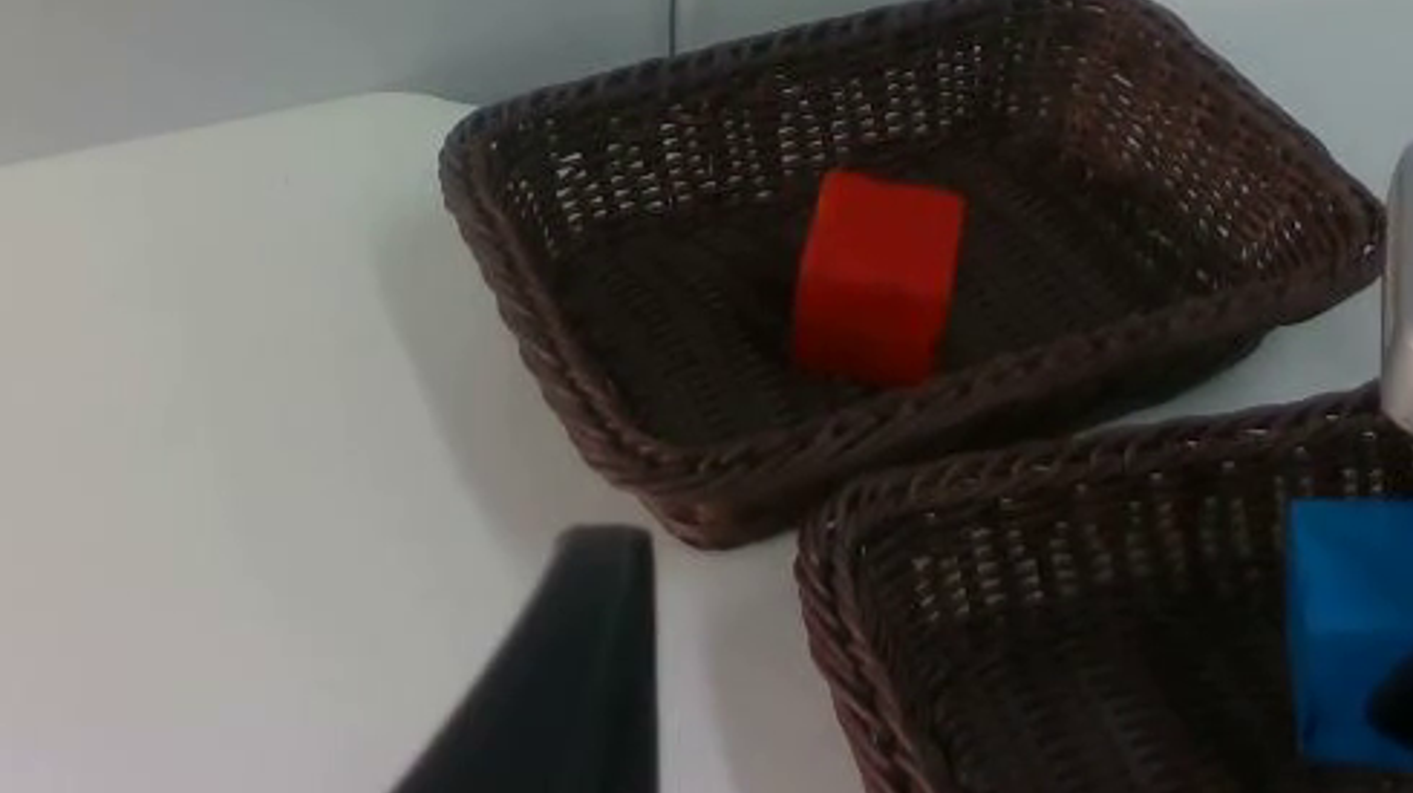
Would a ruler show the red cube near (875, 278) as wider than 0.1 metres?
No.
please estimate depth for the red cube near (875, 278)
Around 0.564 metres.
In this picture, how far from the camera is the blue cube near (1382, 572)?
Around 0.464 metres.
